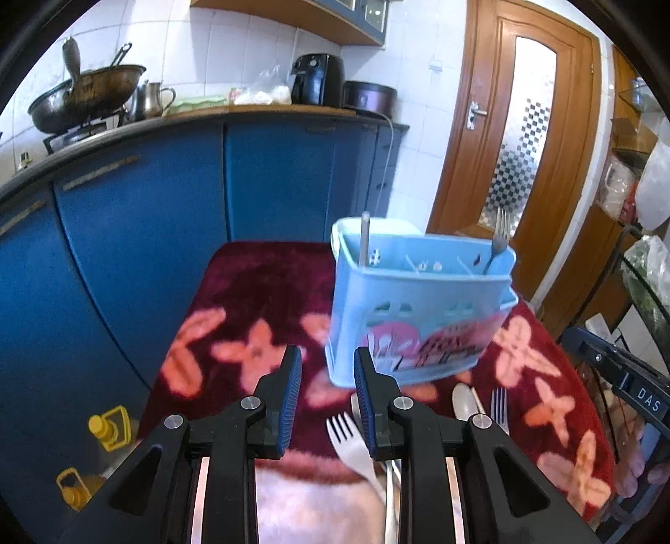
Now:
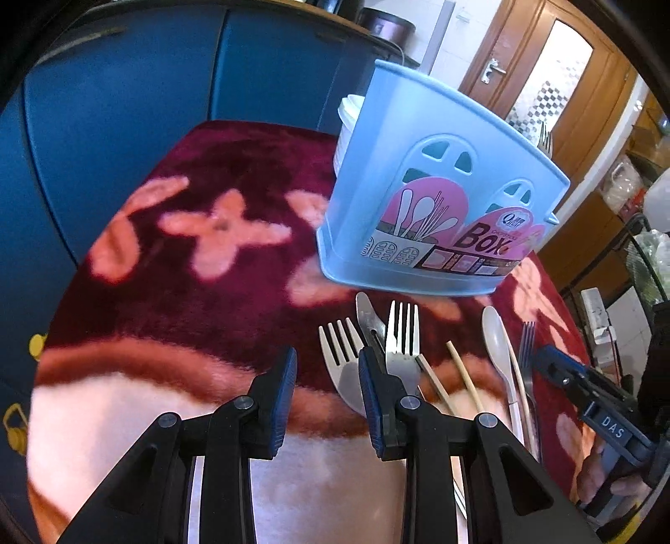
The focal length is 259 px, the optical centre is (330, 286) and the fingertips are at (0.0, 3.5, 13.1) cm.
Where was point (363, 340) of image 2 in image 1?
[356, 425]
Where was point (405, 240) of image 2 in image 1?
[379, 358]
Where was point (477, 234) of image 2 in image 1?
[433, 342]
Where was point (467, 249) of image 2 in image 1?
[430, 352]
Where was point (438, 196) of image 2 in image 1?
[393, 332]
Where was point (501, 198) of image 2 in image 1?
[443, 317]
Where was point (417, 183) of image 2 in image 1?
[375, 328]
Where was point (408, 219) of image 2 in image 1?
[376, 348]
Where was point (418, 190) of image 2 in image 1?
[378, 332]
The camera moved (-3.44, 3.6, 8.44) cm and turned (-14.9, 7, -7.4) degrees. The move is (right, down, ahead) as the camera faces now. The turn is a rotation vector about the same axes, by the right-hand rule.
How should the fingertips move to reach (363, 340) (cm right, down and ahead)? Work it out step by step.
Match in image 1: (356, 425)
Lens distortion: large, but it mostly cancels out here
Without the rotation = (356, 425) rotated by (14.9, -7, 7.4) degrees = (311, 347)
Shift in x = 311 - 363 = -52 px
Pixels from centre = 311 - 330 = -19 px
Depth = (focal length * move right - pixels from centre * move ahead) / shift = (259 * (-3.44) - (-19) * 8.44) / (-52) = (-890.96 - (-160.36)) / (-52) = -730.6 / (-52) = 14.1 cm
Right of the camera = (x - centre x) * depth / focal length = (363 - 330) * 14.1 / 259 = 1.8 cm
Down from the camera = (y - centre y) * depth / focal length = (340 - 286) * 14.1 / 259 = 2.9 cm
Offset = (right, down, depth) - fingertips = (1.8, 2.9, 14.1) - (0.0, 3.5, 13.1) = (1.8, -0.6, 1.0) cm
Would the fingertips close on that exact spot? maybe
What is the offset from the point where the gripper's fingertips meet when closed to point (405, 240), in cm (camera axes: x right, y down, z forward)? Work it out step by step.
Match in image 1: (379, 358)
Lens distortion: small
Without the rotation = (379, 358) rotated by (14.9, -7, 7.4) degrees = (341, 292)
Shift in x = 341 - 405 = -64 px
Pixels from centre = 341 - 330 = 11 px
Depth = (focal length * move right - pixels from centre * move ahead) / shift = (259 * (-3.44) - 11 * 8.44) / (-64) = (-890.96 - 92.84) / (-64) = -983.8 / (-64) = 15.4 cm
Right of the camera ~ 4.6 cm
Down from the camera ~ -2.9 cm
Offset = (right, down, depth) - fingertips = (4.6, -2.9, 15.4) - (0.0, 3.5, 13.1) = (4.6, -6.4, 2.3) cm
Would the fingertips close on that exact spot? no
